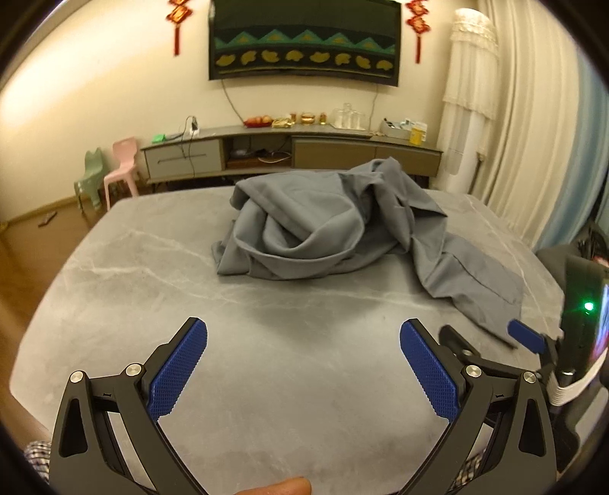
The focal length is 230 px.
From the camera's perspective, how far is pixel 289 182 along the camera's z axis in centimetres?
37.1

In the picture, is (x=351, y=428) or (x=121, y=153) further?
(x=121, y=153)

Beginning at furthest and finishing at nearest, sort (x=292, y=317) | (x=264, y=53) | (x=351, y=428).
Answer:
1. (x=264, y=53)
2. (x=292, y=317)
3. (x=351, y=428)

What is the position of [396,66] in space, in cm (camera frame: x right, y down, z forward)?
(76.8, -150.6, 136.2)

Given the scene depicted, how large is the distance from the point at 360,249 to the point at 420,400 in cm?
26.6

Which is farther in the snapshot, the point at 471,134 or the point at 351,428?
the point at 471,134

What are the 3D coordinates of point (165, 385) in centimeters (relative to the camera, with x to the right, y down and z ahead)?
(-5.1, 4.9, 6.7)

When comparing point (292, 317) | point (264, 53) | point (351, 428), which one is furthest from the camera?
point (264, 53)

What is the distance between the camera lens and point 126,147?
149.8 centimetres

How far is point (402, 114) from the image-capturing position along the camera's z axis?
1.729 meters

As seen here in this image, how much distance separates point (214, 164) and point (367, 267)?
146.9 cm

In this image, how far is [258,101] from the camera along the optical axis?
155.8 cm

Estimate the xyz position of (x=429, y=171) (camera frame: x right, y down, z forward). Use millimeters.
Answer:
(1081, -682, 1705)

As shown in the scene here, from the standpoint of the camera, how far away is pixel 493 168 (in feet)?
4.876

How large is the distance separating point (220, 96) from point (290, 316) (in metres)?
1.836

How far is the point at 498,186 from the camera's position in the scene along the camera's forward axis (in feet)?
4.889

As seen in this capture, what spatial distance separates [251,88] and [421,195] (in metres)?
1.668

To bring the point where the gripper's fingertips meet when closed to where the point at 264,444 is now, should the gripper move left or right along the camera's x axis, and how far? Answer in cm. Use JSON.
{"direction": "left", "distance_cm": 4.1}

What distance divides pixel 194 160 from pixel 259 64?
0.860m

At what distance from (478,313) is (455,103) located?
1945 millimetres

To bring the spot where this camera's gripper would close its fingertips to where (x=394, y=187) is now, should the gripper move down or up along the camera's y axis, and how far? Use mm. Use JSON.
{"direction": "up", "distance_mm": 151}

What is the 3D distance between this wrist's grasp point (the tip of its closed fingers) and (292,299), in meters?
0.238

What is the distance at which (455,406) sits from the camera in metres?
0.055

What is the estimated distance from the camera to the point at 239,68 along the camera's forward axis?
4.261 feet

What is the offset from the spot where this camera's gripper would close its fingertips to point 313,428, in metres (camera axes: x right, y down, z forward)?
(0.014, 0.167, 0.087)

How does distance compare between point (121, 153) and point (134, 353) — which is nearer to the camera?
point (134, 353)

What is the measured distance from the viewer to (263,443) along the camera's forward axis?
0.199m
